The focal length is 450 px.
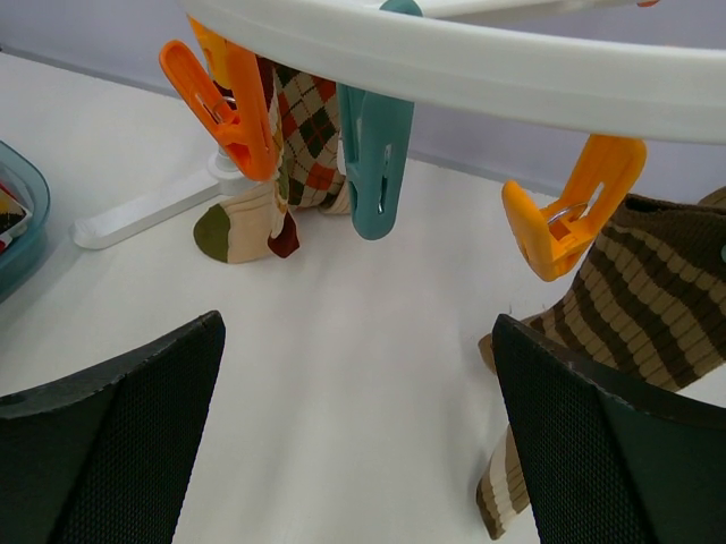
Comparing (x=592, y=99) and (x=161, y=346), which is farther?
(x=161, y=346)

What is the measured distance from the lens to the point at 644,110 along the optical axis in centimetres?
8.4

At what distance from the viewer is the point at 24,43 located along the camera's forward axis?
2.116ft

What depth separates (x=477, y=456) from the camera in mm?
394

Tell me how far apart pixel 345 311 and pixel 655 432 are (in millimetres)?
398

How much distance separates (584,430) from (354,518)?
1.050ft

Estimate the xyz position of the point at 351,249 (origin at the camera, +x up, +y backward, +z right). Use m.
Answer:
(0.024, -0.504, -0.015)

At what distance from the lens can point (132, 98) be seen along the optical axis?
1.992 ft

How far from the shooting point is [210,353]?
0.452ft

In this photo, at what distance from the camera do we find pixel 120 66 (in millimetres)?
634

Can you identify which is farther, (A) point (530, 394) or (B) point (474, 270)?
(B) point (474, 270)

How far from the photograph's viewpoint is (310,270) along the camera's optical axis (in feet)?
1.58

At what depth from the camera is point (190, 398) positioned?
12.2cm

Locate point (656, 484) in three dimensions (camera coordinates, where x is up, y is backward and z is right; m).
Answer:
(-0.032, -0.067, 0.044)

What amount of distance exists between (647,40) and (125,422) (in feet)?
1.84

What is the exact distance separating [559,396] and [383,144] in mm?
81

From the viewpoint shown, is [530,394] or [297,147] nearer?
[530,394]

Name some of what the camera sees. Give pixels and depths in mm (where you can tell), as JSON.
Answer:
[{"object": "empty teal clip", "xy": [374, 160], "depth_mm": 133}, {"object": "orange clip", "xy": [562, 214]}, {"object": "argyle sock", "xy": [309, 125], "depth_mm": 388}]
